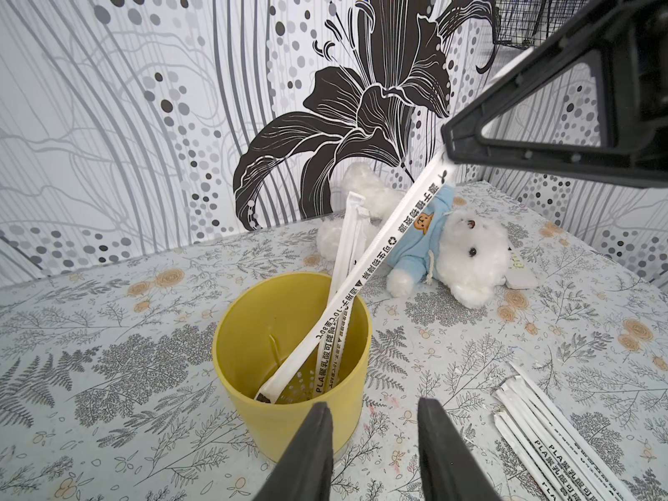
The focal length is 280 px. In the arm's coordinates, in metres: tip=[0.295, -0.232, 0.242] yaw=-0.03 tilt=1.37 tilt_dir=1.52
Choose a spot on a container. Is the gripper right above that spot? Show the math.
Container: pixel (261, 426)
Spot straight below the gripper: below the image
Error right in the image ≈ -0.064 m
Error up in the image ≈ 0.038 m
Image right, in the arm's axes = (cos(yaw), sin(yaw)) = (cos(-0.03), sin(-0.03)) = (1.000, -0.030)
Image up, in the arm's axes = (-sin(yaw), cos(yaw)) = (0.030, 1.000)
Move = error right × image right + error up × image up = -0.064 × (1.000, -0.030) + 0.038 × (0.030, 1.000) = (-0.063, 0.040) m
Target = tip + move = (0.295, -0.232) + (-0.063, 0.040) = (0.232, -0.192) m
Distance to move = √((-0.063)² + 0.040²) = 0.075 m
Lined up (within 0.02 m)? 0.075 ≥ 0.02, so no
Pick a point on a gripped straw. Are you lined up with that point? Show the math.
Gripped straw: pixel (378, 247)
Spot straight below the gripper: below the image
Error right in the image ≈ 0.003 m
Error up in the image ≈ 0.070 m
Image right, in the arm's axes = (cos(yaw), sin(yaw)) = (cos(-0.03), sin(-0.03)) = (1.000, -0.030)
Image up, in the arm's axes = (-sin(yaw), cos(yaw)) = (0.030, 1.000)
Move = error right × image right + error up × image up = 0.003 × (1.000, -0.030) + 0.070 × (0.030, 1.000) = (0.005, 0.070) m
Target = tip + move = (0.295, -0.232) + (0.005, 0.070) = (0.300, -0.162) m
Distance to move = √(0.005² + 0.070²) = 0.070 m
Lined up (within 0.02 m)? 0.070 ≥ 0.02, so no
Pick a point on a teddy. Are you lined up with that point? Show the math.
Teddy: pixel (470, 255)
Spot straight below the gripper: below the image
Error right in the image ≈ 0.160 m
Error up in the image ≈ 0.279 m
Image right, in the arm's axes = (cos(yaw), sin(yaw)) = (cos(-0.03), sin(-0.03)) = (1.000, -0.030)
Image up, in the arm's axes = (-sin(yaw), cos(yaw)) = (0.030, 1.000)
Move = error right × image right + error up × image up = 0.160 × (1.000, -0.030) + 0.279 × (0.030, 1.000) = (0.168, 0.274) m
Target = tip + move = (0.295, -0.232) + (0.168, 0.274) = (0.463, 0.042) m
Distance to move = √(0.168² + 0.274²) = 0.321 m
Lined up (within 0.02 m)? 0.321 ≥ 0.02, so no
